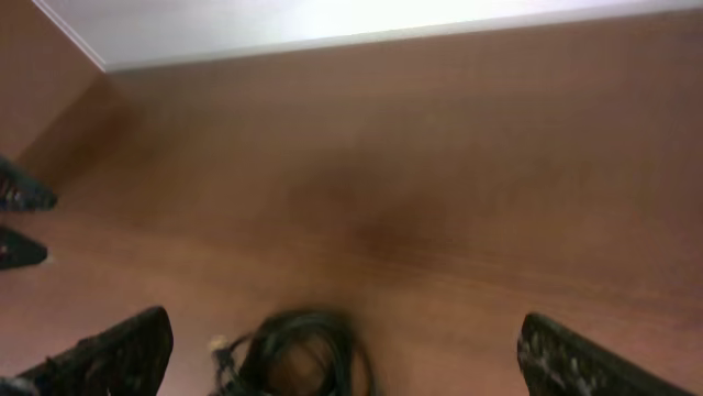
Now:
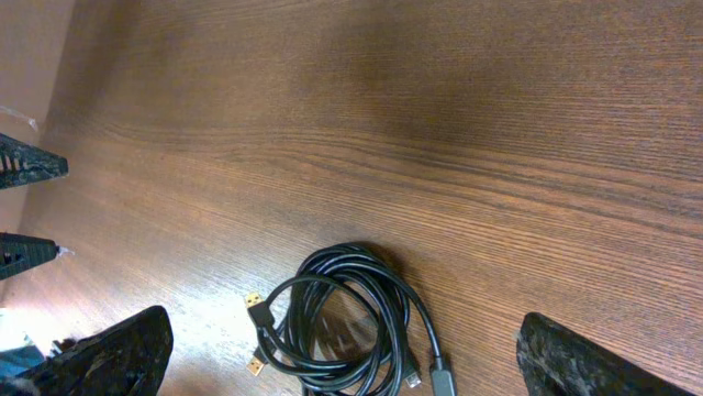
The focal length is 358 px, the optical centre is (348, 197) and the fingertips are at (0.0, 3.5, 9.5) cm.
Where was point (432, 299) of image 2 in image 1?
[373, 353]
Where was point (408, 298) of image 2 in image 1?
[355, 352]
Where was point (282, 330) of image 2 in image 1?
[239, 373]
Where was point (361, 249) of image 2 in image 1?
[318, 312]
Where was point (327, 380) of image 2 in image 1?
out of view
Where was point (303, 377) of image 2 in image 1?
out of view
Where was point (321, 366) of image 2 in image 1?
out of view
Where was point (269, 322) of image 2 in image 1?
[230, 365]
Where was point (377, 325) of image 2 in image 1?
[326, 373]
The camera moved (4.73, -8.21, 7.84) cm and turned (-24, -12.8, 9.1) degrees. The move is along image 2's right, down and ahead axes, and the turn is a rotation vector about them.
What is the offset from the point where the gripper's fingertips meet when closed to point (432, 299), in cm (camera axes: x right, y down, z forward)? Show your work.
Same point in image 1: (373, 353)
Lens distortion: small
Without the rotation = (373, 353) rotated by (24, 12.8, -9.1) degrees = (463, 185)
Parallax in y = 185 - 299 = -114 px
Pixels from centre = 185 - 197 = -12 px
Depth = (focal length * move down - pixels from centre * move ahead) / parallax = (358 * (-8.21) - (-12) * 7.84) / (-114) = (-2939.18 - (-94.08)) / (-114) = -2845.1 / (-114) = 25.0 cm
Right of the camera = (x - centre x) * depth / focal length = (432 - 348) * 25.0 / 358 = 5.9 cm
Down from the camera = (y - centre y) * depth / focal length = (299 - 197) * 25.0 / 358 = 7.1 cm
From the fingertips = (right, down, depth) - fingertips = (5.9, 7.1, 25.0) - (0.0, 3.5, 9.5) = (5.9, 3.6, 15.5) cm
Is that point where the fingertips would close? no
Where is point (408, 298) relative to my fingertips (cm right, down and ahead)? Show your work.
Same point in image 1: (355, 352)
Lens distortion: small
Without the rotation = (355, 352) rotated by (24, 12.8, -9.1) degrees = (445, 187)
Parallax in y = 187 - 298 = -111 px
Pixels from centre = 187 - 197 = -10 px
Depth = (focal length * move down - pixels from centre * move ahead) / parallax = (358 * (-8.21) - (-10) * 7.84) / (-111) = (-2939.18 - (-78.4)) / (-111) = -2860.78 / (-111) = 25.8 cm
Right of the camera = (x - centre x) * depth / focal length = (408 - 348) * 25.8 / 358 = 4.3 cm
Down from the camera = (y - centre y) * depth / focal length = (298 - 197) * 25.8 / 358 = 7.3 cm
From the fingertips = (right, down, depth) - fingertips = (4.3, 7.3, 25.8) - (0.0, 3.5, 9.5) = (4.3, 3.8, 16.3) cm
Is that point where the fingertips would close? no
